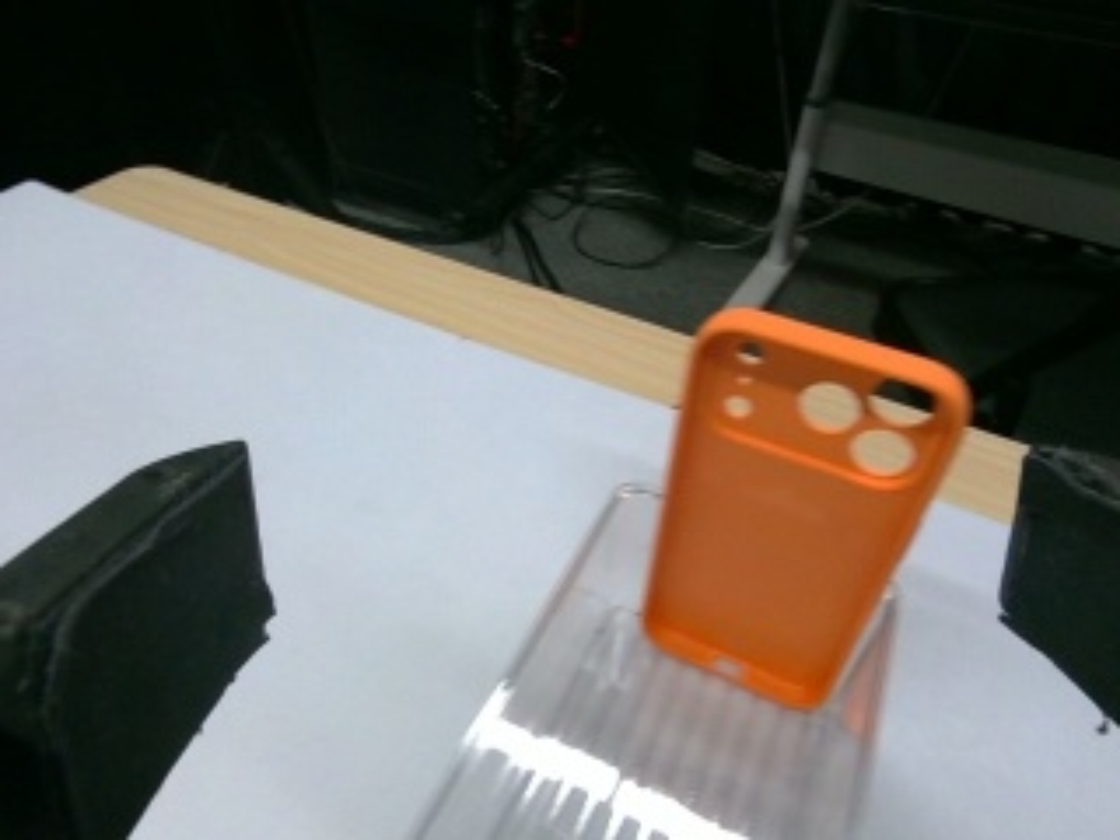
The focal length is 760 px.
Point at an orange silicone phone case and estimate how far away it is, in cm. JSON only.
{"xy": [803, 477], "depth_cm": 23.3}
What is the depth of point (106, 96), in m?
1.32
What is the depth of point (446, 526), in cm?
35.2
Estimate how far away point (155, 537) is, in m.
0.07
